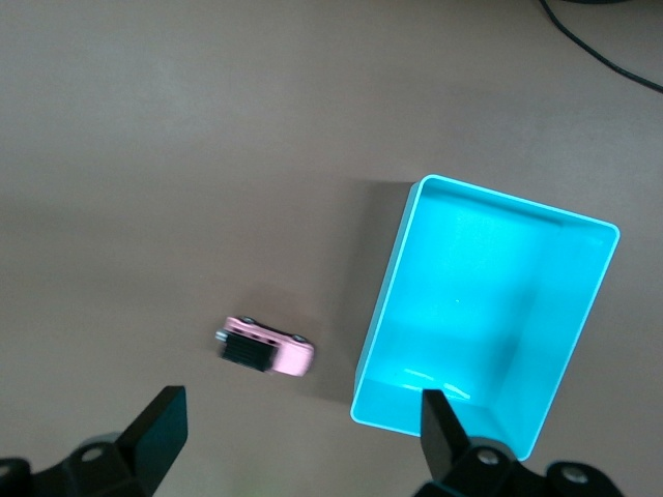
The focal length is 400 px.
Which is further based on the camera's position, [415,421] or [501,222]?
[501,222]

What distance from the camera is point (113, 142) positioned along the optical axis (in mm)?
544

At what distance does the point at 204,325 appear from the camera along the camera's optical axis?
595mm

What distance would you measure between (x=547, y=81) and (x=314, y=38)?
310 mm

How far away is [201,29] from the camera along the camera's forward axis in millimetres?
515

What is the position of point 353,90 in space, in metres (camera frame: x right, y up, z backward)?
(0.026, 0.211, -0.528)

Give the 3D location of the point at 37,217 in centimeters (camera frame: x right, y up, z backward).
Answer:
(-42.2, 4.6, -56.6)

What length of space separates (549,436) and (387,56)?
0.62 meters

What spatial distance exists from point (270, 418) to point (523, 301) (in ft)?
1.38

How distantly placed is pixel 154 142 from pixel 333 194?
9.96 inches

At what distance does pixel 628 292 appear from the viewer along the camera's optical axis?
0.58 meters

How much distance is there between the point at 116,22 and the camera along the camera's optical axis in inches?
20.28

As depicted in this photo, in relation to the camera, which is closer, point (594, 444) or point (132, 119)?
point (132, 119)

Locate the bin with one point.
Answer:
(385,310)

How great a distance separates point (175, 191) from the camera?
0.56 meters

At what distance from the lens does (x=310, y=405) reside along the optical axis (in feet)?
2.03

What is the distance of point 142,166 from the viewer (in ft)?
1.80

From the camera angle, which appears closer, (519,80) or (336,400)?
(519,80)
